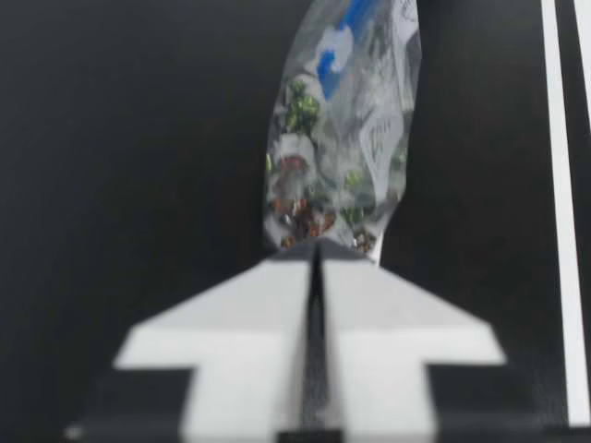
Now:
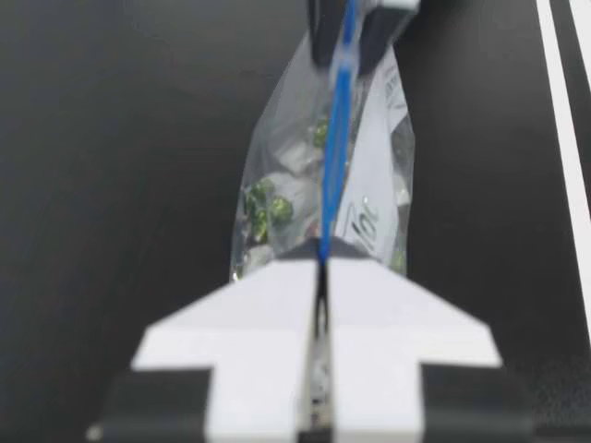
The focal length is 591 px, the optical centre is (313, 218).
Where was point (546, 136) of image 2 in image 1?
[536, 75]
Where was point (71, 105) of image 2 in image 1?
[120, 15]
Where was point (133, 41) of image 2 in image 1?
out of view
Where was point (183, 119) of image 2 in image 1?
[220, 35]
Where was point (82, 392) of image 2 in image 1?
[137, 242]
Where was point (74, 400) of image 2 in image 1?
[130, 247]
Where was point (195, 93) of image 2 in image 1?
[230, 14]
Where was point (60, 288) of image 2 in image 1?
[116, 162]
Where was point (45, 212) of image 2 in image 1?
[101, 101]
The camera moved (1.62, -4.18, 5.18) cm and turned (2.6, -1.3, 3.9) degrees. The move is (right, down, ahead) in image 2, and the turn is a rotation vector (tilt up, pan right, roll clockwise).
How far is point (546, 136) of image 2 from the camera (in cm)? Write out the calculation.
Same point in image 1: (536, 75)
Lens distortion: small
With the camera's turn undone = (536, 75) rotated by (-2.6, 1.3, -3.9) degrees = (540, 87)
Shift in y = 87 - 136 = -49 px
Pixels from centre = 87 - 218 = -131 px
Depth = (focal length × move down - pixels from centre × move ahead) / shift = (591 × (-4.18) - (-131) × 5.18) / (-49) = (-2470.38 - (-678.58)) / (-49) = -1791.8 / (-49) = 36.6 cm
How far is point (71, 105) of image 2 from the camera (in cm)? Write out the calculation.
Same point in image 1: (120, 15)
Lens distortion: small
With the camera's turn undone = (120, 15) rotated by (-2.6, 1.3, -3.9) degrees = (125, 59)
Shift in x = 125 - 71 = 54 px
Pixels from centre = 125 - 313 = -188 px
Depth = (focal length × move right - pixels from centre × move ahead) / shift = (591 × 1.62 - (-188) × 5.18) / 54 = (957.42 - (-973.84)) / 54 = 1931.26 / 54 = 35.8 cm
